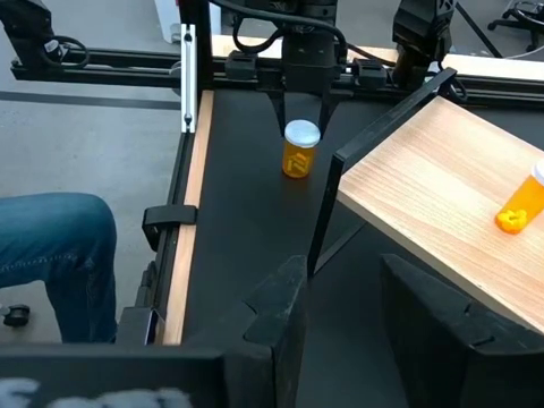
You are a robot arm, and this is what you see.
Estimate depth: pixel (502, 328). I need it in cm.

I'd say 6.0 centimetres.

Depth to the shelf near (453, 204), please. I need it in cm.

28.9 centimetres, roughly.

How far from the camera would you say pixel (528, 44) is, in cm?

Looks like 270.6 centimetres.

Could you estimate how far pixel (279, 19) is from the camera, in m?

It's about 0.361 metres away.

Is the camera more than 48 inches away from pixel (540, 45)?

Yes.

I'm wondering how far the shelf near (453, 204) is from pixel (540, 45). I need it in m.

Estimated: 3.341 metres.

